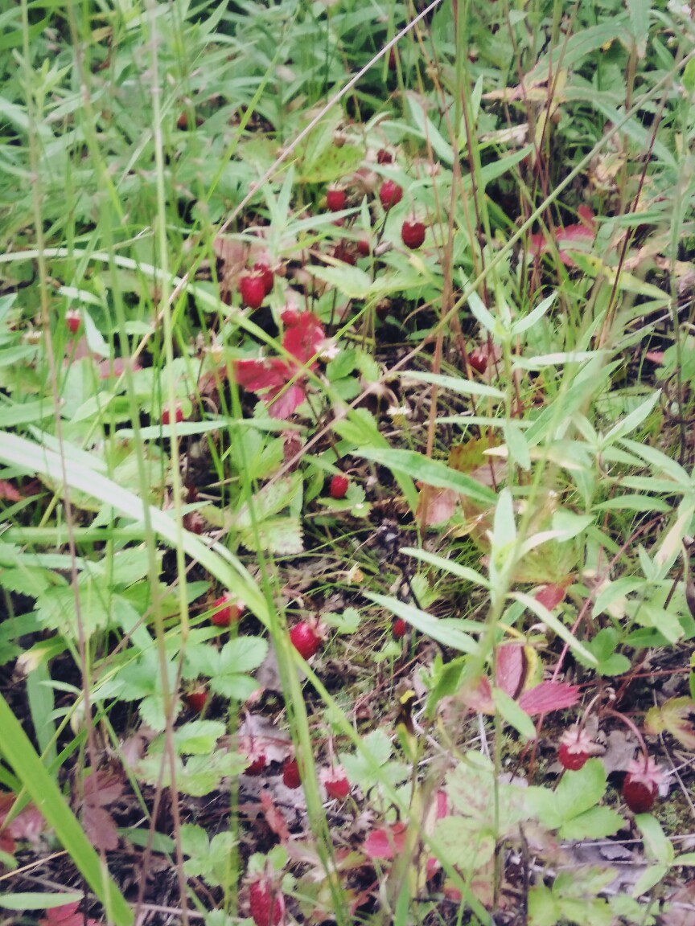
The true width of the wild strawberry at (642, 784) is 1.1 cm.
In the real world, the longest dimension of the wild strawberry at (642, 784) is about 1.8 cm.
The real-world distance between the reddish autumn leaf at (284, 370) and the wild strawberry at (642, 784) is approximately 19.9 cm.
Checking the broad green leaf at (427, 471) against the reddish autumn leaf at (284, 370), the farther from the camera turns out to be the reddish autumn leaf.
